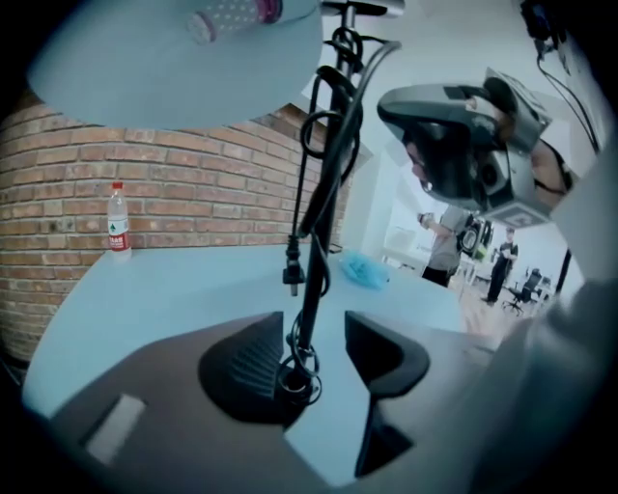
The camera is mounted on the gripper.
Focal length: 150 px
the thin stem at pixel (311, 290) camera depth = 4.1 inches
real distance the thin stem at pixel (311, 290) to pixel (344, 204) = 38.3 inches
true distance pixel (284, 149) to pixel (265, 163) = 4.7 inches
